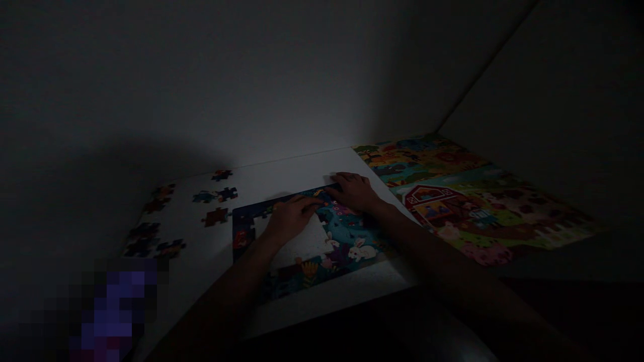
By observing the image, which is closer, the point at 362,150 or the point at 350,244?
the point at 350,244

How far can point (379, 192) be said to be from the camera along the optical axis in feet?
1.230

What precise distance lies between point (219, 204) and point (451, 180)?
58.2 cm

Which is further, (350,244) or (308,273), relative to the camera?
(350,244)

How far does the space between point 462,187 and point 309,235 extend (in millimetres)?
386

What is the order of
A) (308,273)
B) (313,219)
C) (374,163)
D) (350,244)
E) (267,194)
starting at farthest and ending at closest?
(374,163), (267,194), (313,219), (350,244), (308,273)

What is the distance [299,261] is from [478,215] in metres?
0.378

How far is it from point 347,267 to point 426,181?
1.051ft

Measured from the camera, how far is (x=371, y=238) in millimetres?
297

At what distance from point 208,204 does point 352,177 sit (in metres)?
0.363

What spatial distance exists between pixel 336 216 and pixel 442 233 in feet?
0.669

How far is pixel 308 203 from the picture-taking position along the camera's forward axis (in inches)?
12.45

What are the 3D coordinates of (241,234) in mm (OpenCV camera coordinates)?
(-160, 145, 322)

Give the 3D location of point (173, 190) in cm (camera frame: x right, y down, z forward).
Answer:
(-39.7, 3.2, 42.8)

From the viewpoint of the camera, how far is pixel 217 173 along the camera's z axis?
46.2 cm

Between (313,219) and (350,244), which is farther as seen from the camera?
(313,219)

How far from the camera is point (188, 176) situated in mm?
463

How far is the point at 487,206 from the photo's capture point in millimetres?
334

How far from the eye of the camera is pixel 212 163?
1.553 feet

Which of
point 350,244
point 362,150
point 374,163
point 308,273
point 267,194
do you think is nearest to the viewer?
point 308,273

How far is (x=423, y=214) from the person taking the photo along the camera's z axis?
1.080ft

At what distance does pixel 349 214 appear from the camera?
1.107ft

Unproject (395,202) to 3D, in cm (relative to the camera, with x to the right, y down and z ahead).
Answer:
(17.1, 6.3, 35.1)
